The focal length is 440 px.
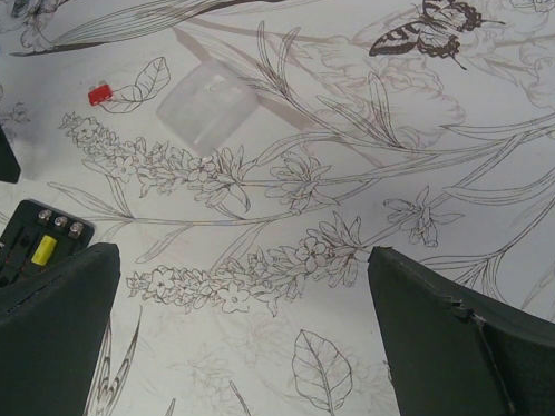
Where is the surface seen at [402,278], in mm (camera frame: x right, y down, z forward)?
(34, 19, 120)

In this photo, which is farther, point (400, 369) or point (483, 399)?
point (400, 369)

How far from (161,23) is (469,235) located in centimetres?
29.2

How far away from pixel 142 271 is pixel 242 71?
167mm

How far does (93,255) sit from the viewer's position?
12.3 centimetres

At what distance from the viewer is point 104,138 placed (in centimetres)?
33.5

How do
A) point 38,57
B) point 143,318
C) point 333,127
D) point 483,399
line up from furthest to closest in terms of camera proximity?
point 38,57
point 333,127
point 143,318
point 483,399

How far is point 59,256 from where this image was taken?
293 mm

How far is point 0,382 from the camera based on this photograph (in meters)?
0.076

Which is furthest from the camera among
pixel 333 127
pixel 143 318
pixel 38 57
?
pixel 38 57

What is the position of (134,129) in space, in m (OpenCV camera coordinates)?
(-0.111, -0.061, 0.333)

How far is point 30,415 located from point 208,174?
23.3 centimetres

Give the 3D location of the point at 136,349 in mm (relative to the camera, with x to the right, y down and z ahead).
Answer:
(-91, 91, 277)

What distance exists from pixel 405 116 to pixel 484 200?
0.246 ft

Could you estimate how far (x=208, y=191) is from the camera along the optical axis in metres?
0.305

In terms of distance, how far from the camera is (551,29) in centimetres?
30.5

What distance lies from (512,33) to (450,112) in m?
0.075

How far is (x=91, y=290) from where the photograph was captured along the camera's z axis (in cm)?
12.0

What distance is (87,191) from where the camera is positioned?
321mm

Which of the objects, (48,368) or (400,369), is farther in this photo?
(400,369)

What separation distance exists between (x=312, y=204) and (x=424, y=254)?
0.075 meters

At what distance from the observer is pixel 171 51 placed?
35.2 cm

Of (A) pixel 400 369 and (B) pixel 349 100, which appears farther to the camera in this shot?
(B) pixel 349 100
